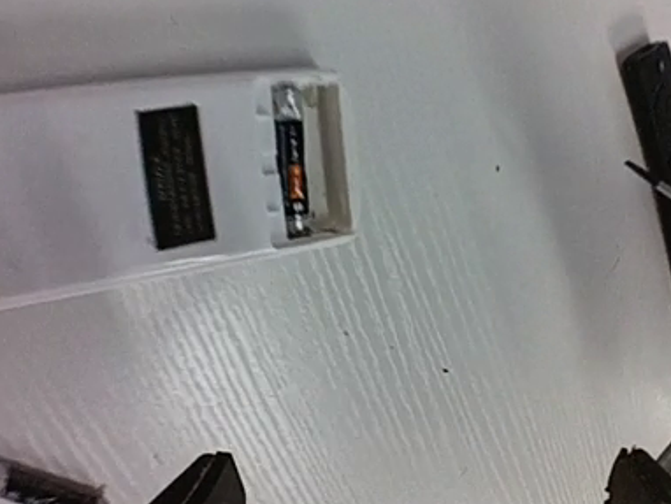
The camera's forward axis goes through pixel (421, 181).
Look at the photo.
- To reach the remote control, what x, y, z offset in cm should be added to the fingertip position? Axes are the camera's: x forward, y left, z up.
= (19.7, -11.8, 10.4)
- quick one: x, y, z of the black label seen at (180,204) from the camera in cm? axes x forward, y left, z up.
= (15.1, 6.5, -0.6)
